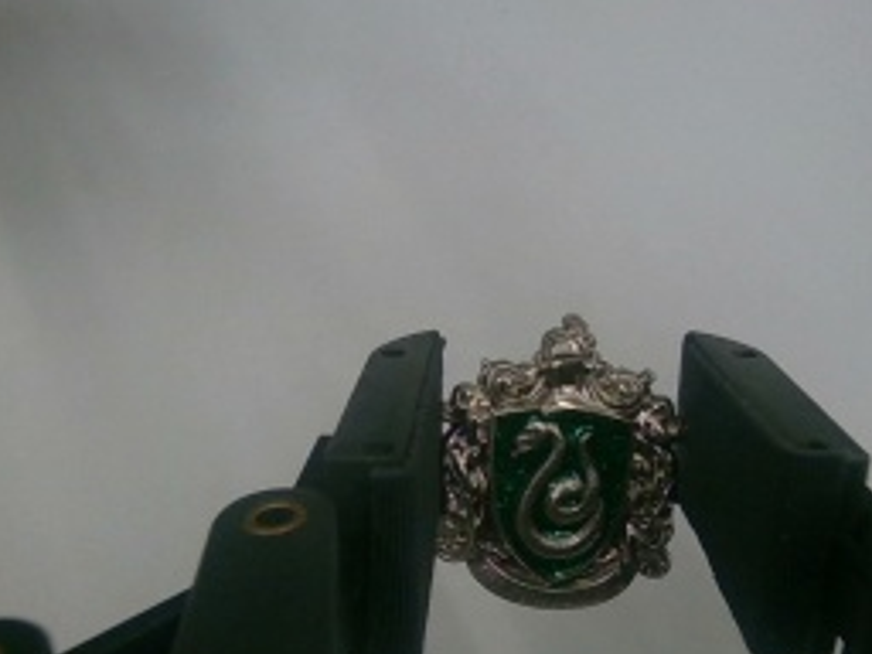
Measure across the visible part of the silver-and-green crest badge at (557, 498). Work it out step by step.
Actual size ≈ 3.3 cm
Edges: (554, 605), (564, 322)
Apparent size = √((564 − 554)² + (605 − 322)²) = 283 px
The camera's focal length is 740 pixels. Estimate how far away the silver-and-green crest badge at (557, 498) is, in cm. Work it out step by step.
Distance = focal length × actual size / apparent size = 740 × 3.3 / 283 = 8.6 cm
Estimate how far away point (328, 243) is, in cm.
20.8
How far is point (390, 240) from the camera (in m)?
0.21
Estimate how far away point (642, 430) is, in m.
0.09
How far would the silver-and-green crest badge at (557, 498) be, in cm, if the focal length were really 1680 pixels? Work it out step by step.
Distance = focal length × actual size / apparent size = 1680 × 3.3 / 283 = 19.6 cm
